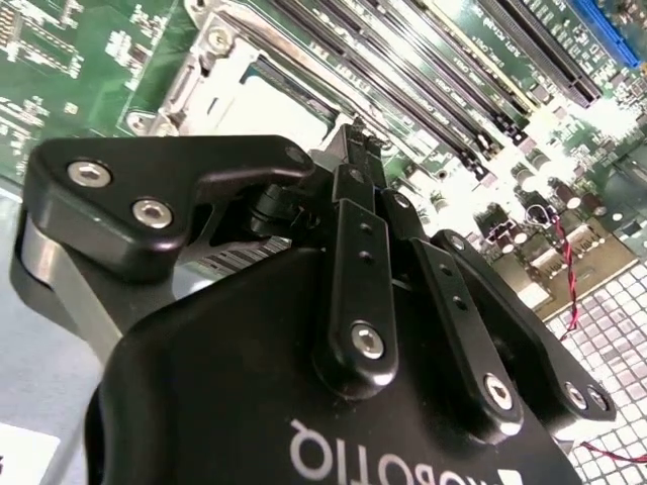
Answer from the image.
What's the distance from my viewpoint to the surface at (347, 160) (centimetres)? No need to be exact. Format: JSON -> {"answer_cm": 14}
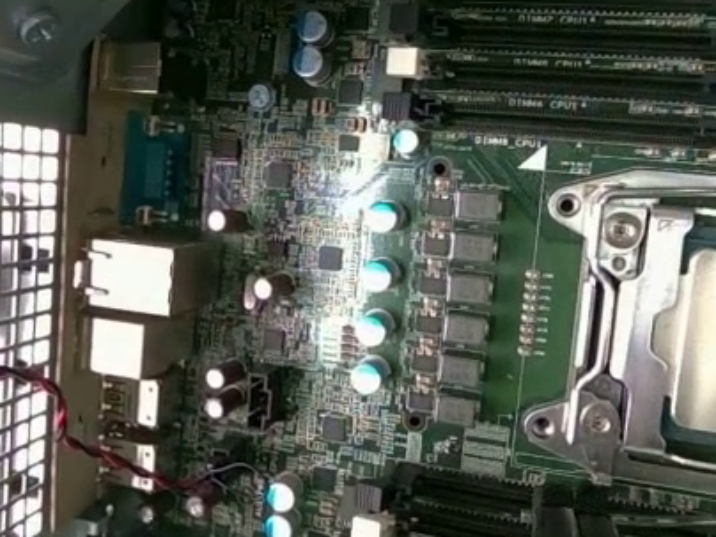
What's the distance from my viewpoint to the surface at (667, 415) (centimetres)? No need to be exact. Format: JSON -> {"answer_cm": 16}
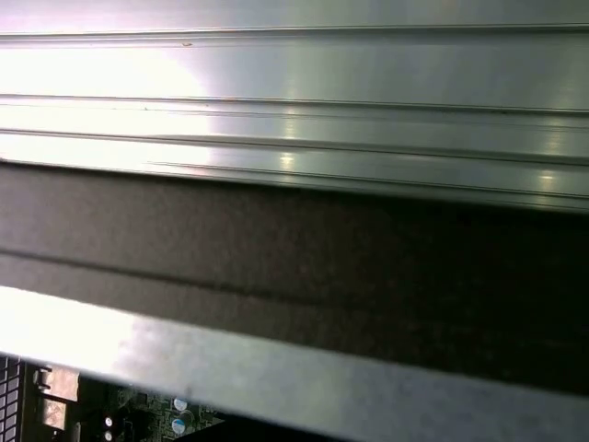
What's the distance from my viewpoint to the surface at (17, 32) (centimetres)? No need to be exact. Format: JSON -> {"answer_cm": 23}
